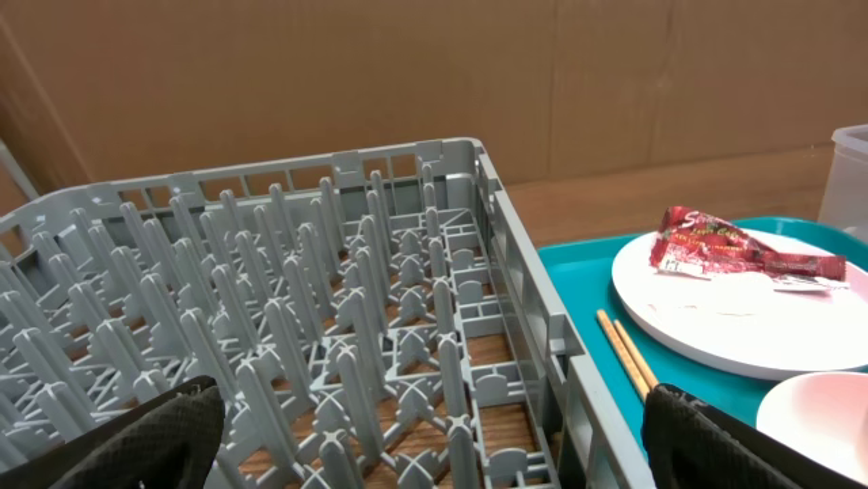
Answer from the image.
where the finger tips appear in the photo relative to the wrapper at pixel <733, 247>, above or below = below
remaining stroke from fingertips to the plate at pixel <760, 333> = 183 millimeters
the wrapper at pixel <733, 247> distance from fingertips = 384 millimeters
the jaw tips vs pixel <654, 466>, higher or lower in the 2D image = higher
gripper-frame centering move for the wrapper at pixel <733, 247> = 257 millimeters to the right; 96 millimeters down
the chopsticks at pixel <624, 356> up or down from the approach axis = down
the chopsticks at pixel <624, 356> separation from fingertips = 260 millimeters
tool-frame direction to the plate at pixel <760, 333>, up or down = down
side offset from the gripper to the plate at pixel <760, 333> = 233 millimeters to the right
